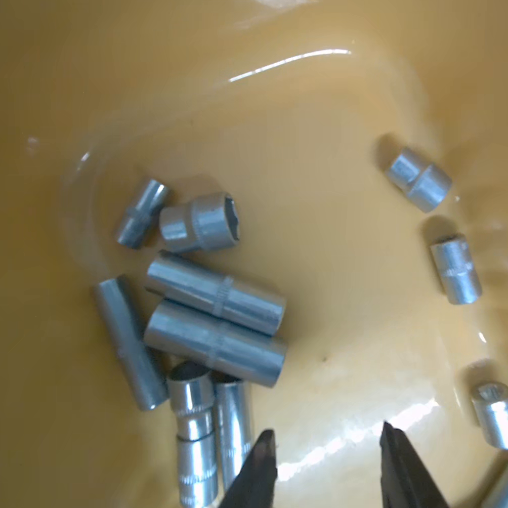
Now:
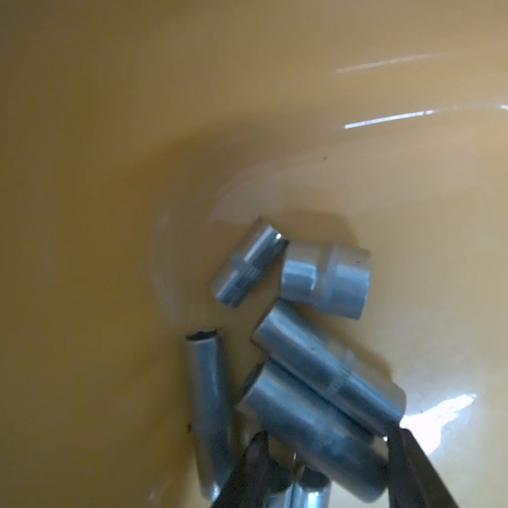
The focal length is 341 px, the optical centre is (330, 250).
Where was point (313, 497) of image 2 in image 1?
[228, 387]
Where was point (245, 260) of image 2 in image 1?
[138, 209]
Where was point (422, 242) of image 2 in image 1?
[287, 172]
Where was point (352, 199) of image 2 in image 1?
[223, 148]
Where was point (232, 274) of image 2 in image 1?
[128, 223]
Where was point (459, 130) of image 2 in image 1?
[295, 78]
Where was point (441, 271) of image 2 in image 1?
[308, 193]
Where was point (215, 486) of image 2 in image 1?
[150, 400]
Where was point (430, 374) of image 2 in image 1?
[319, 279]
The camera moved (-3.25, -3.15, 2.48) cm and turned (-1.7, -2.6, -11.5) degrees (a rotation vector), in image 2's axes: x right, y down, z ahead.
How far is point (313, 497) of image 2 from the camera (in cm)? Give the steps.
Same point in image 1: (228, 387)
Lens distortion: small, but non-square pixels can throw off triangulation
Estimated depth ≈ 9.9 cm
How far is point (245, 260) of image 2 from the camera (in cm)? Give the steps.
Same point in image 1: (138, 209)
Lens distortion: small
Without the rotation = (138, 209) rotated by (1.7, 2.6, 11.5) degrees = (169, 165)
Disparity in y = 165 - 260 = -95 px
Pixels from centre = 165 - 250 = -85 px
Depth = (focal length × move down - pixels from centre × move ahead) / disparity = (341 × (-3.15) - (-85) × 2.48) / (-95) = (-1074.15 - (-210.8)) / (-95) = -863.35 / (-95) = 9.1 cm
